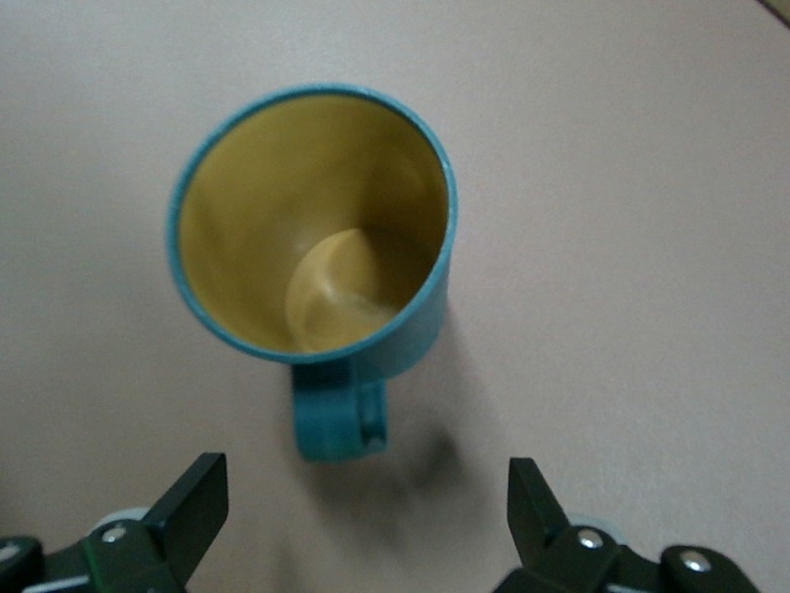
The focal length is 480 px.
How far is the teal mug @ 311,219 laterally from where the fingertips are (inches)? About 1.1 in to the left.
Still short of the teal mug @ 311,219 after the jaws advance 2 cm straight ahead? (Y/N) Y
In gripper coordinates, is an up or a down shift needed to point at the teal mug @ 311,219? It's up.
